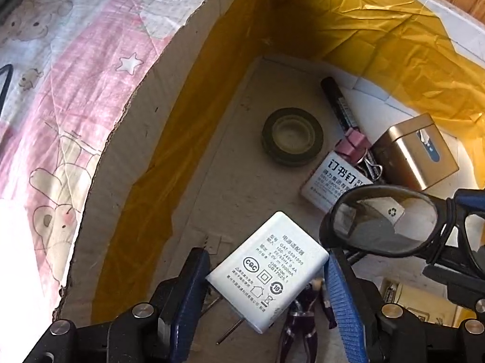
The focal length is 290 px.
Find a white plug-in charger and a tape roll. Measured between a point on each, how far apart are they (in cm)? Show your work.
White plug-in charger: pixel (270, 268), depth ~ 10.6 cm
Tape roll: pixel (291, 134), depth ~ 22.0 cm
Difference across the image ~ 7.0 cm
Depth difference = 22.0 - 10.6 = 11.4 cm
Straight-line distance = sqrt(difference across the image**2 + depth difference**2) = sqrt(7.0**2 + 11.4**2) = 13.4 cm
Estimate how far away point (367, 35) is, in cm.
19.0
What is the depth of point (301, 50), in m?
0.228
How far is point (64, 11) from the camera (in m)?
0.261
